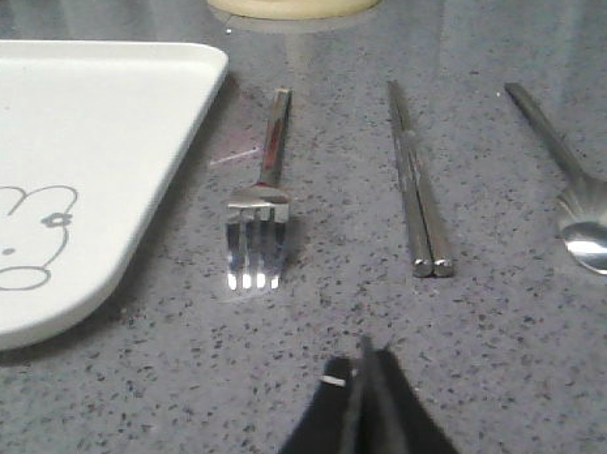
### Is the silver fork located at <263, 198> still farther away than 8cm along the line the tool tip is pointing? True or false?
true

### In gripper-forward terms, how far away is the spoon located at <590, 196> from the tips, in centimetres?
15.8cm

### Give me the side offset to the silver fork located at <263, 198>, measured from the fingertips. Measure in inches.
left 1.4in

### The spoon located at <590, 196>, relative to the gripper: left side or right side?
right

